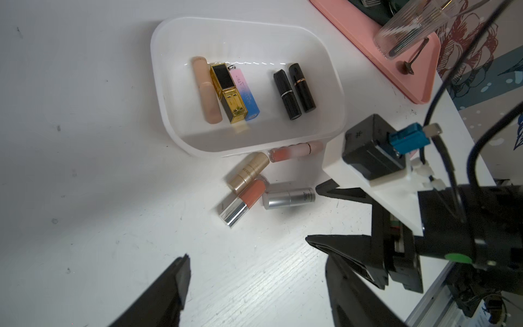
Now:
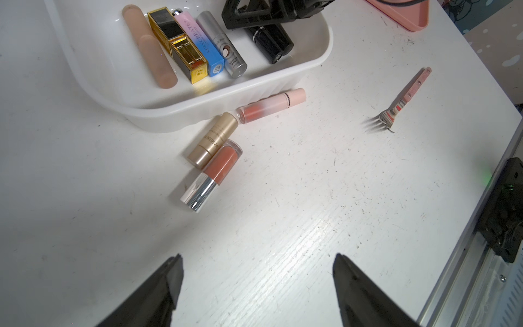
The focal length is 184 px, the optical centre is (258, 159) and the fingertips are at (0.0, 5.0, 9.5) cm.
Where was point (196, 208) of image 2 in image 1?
[230, 225]
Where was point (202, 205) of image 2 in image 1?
[236, 224]
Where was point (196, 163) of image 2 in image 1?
[235, 189]
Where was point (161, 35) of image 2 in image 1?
[216, 84]
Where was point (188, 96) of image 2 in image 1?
[230, 132]
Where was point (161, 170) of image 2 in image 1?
[207, 188]
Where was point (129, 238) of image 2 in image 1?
[177, 238]
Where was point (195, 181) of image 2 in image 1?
[232, 203]
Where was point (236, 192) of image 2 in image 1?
[259, 216]
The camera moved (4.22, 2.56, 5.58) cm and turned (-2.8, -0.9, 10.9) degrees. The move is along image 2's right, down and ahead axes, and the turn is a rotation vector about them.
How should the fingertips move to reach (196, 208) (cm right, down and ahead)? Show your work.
In image 1: (230, 225)
Lens distortion: small
Without the rotation = (230, 225) rotated by (2.8, 0.9, -10.9) degrees = (245, 219)
Disparity in x = 245 - 196 = 49 px
Pixels from centre = 245 - 258 = -13 px
Depth = (focal length * move right - pixels from centre * move ahead) / disparity = (184 * 4.22 - (-13) * 5.58) / 49 = (776.48 - (-72.54)) / 49 = 849.02 / 49 = 17.3 cm
Right of the camera ~ -5.8 cm
Down from the camera ~ 4.3 cm
From the fingertips = (right, down, depth) - fingertips = (-5.8, 4.3, 17.3) - (0.0, 5.0, 9.5) = (-5.8, -0.7, 7.8) cm
Is that point where the fingertips would close? no
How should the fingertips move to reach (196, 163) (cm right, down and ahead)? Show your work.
In image 1: (235, 189)
Lens distortion: small
Without the rotation = (235, 189) rotated by (2.8, 0.9, -10.9) degrees = (243, 183)
Disparity in x = 243 - 196 = 47 px
Pixels from centre = 243 - 258 = -15 px
Depth = (focal length * move right - pixels from centre * move ahead) / disparity = (184 * 4.22 - (-15) * 5.58) / 47 = (776.48 - (-83.7)) / 47 = 860.18 / 47 = 18.3 cm
Right of the camera = (x - centre x) * depth / focal length = (196 - 258) * 18.3 / 184 = -6.2 cm
Down from the camera = (y - centre y) * depth / focal length = (163 - 159) * 18.3 / 184 = 0.4 cm
From the fingertips = (right, down, depth) - fingertips = (-6.2, 0.4, 18.3) - (0.0, 5.0, 9.5) = (-6.2, -4.6, 8.8) cm
Is that point where the fingertips would close? no
